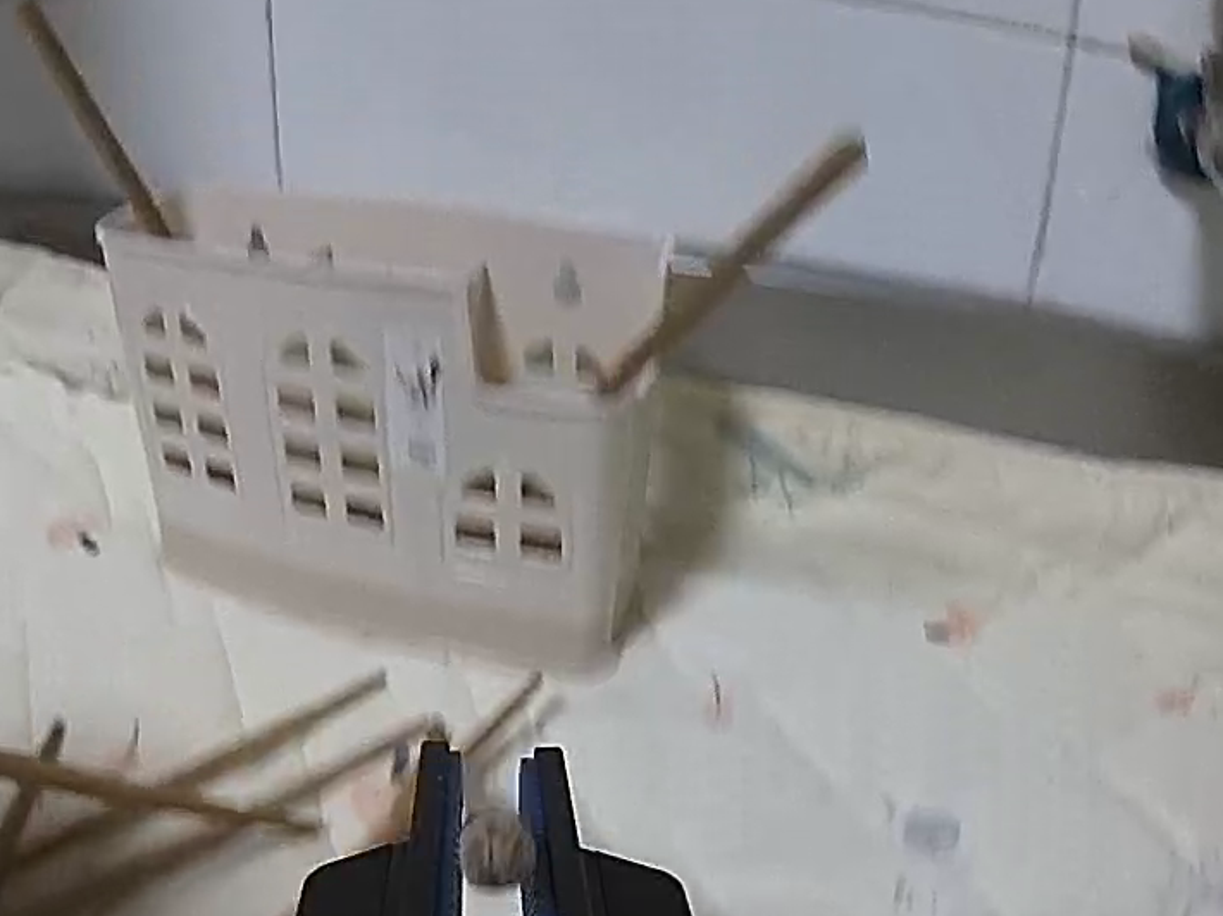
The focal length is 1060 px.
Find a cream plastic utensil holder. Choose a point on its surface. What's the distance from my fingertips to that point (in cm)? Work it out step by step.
Where the fingertips would meet: pixel (484, 804), depth ≈ 12.9 cm
Cream plastic utensil holder: pixel (378, 433), depth ≈ 33.8 cm
Ahead = object depth - fingertip depth = 33.8 - 12.9 = 20.9 cm
Right of the fingertips ≈ -3.2 cm
Down from the fingertips ≈ -6.2 cm
Straight-line distance = √(ahead² + right² + down²) = √(20.9² + (-3.2)² + (-6.2)²) = 22.0 cm
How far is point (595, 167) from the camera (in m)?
0.415
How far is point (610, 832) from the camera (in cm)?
30.9
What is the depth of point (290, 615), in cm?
39.6
